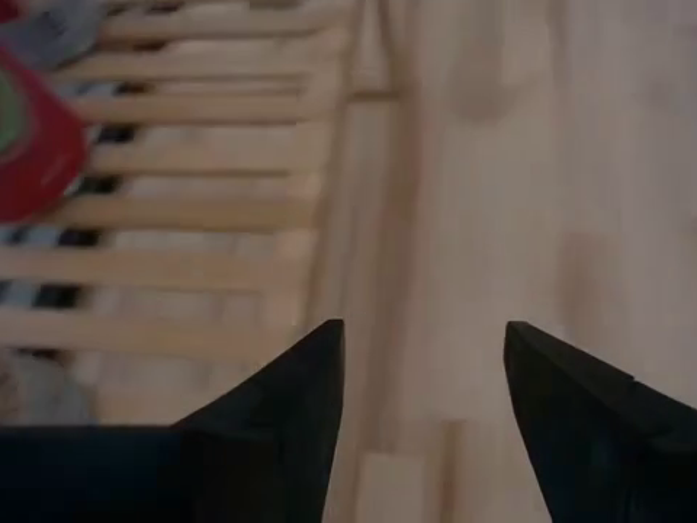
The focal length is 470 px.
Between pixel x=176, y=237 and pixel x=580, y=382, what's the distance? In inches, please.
6.8 inches

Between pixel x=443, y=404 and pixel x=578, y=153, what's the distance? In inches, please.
8.8 inches

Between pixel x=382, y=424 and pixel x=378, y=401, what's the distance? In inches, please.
0.6 inches

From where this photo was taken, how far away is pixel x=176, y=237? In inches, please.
8.0 inches

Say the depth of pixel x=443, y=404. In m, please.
0.309 metres

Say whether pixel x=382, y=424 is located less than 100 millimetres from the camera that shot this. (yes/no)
no

